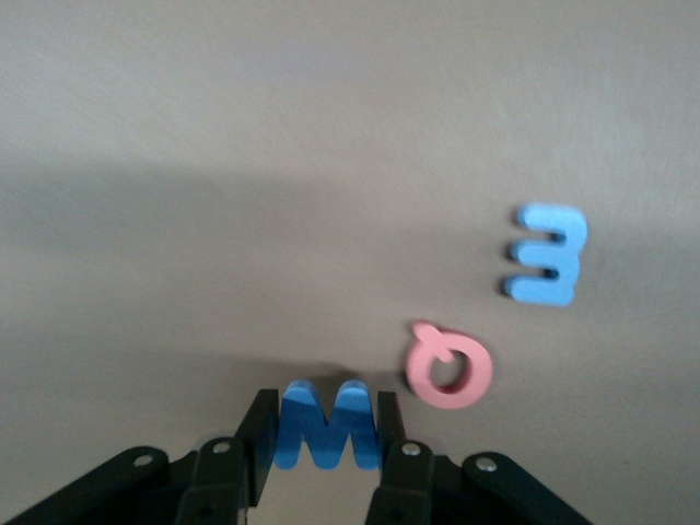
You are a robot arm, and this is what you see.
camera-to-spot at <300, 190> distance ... 16.1 cm
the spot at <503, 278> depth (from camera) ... 16.7 cm
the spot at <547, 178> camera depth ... 15.9 cm
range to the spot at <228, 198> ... 16.2 cm
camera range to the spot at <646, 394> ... 17.5 cm
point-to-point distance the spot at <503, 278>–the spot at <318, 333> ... 7.7 cm
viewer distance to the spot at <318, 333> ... 17.2 cm
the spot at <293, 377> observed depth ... 17.6 cm
